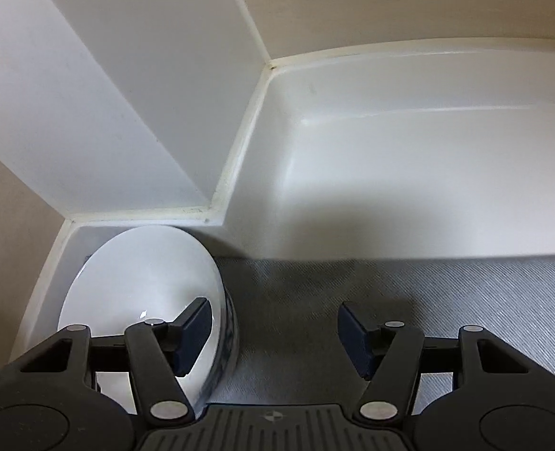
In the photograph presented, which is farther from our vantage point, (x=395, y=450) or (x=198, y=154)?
(x=198, y=154)

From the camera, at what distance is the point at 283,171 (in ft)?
0.845

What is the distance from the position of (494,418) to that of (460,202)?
16.7 cm

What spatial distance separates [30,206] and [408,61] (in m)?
0.295

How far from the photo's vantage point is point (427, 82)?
23.3 centimetres

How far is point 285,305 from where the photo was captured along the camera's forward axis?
0.196 m

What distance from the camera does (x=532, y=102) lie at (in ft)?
0.689

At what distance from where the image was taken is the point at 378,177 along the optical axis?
227mm

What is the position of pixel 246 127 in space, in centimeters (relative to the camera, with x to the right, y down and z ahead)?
(-2.0, -6.3, 22.4)

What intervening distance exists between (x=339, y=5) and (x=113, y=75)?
169mm

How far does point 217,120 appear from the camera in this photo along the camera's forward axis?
0.658 ft

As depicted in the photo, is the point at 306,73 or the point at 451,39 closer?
the point at 451,39

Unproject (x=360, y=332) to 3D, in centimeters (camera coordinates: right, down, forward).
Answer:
(2.4, 3.1, 9.9)

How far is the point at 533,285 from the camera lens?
0.147 meters

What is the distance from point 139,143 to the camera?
0.551 ft

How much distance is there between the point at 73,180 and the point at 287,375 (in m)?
0.178

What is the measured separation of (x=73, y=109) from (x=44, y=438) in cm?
16.2

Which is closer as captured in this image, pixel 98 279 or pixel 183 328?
pixel 183 328

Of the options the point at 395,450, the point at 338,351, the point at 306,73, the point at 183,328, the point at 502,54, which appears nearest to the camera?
the point at 395,450

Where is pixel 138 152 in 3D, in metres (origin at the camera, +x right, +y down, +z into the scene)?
(-0.073, -0.038, 0.174)

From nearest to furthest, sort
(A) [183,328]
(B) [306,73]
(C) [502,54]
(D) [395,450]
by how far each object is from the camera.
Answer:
1. (D) [395,450]
2. (A) [183,328]
3. (C) [502,54]
4. (B) [306,73]

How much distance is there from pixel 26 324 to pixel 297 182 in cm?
22.7

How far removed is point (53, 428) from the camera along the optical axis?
45 mm
